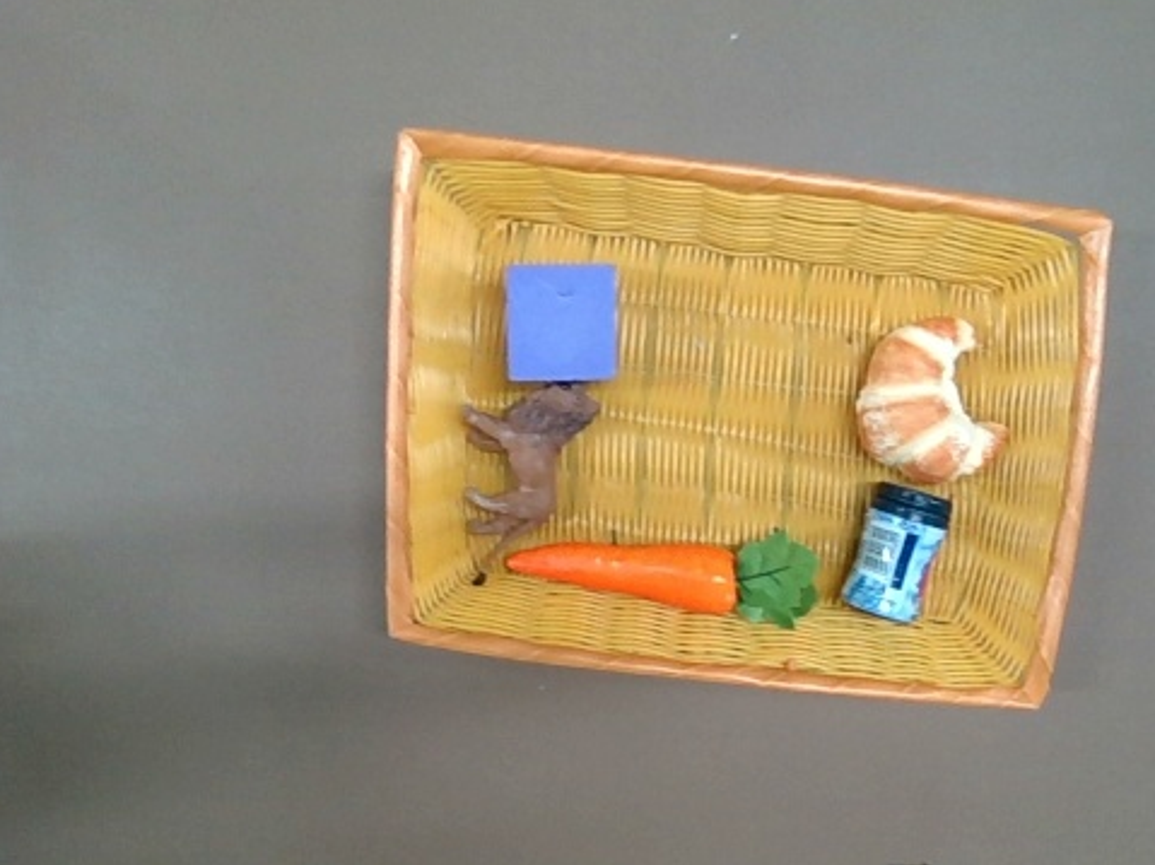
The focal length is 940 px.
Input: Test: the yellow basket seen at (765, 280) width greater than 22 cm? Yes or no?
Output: yes
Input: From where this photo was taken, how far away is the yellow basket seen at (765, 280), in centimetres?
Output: Roughly 55.9 cm.
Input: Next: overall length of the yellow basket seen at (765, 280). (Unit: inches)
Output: Best guess, 15.4 in.
